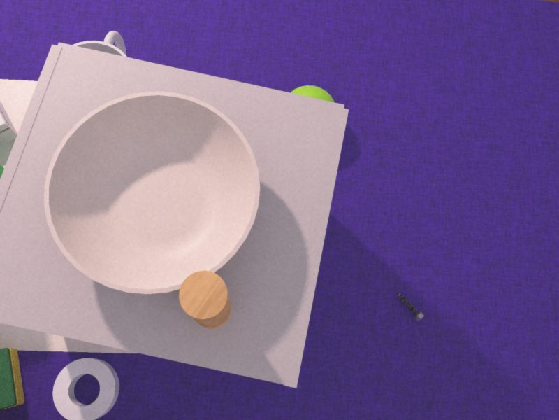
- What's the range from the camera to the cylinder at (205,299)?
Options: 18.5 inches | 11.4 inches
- 11.4 inches
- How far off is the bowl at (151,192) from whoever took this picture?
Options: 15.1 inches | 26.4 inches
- 15.1 inches
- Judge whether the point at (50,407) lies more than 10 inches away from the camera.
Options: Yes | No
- Yes
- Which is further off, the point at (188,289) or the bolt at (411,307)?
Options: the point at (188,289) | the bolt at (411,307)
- the bolt at (411,307)
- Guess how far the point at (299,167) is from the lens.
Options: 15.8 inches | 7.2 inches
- 15.8 inches
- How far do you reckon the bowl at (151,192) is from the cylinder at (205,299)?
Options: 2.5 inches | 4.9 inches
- 4.9 inches
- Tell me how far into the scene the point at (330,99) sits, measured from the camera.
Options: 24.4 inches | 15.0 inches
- 24.4 inches
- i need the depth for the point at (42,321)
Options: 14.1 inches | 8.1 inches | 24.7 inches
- 14.1 inches
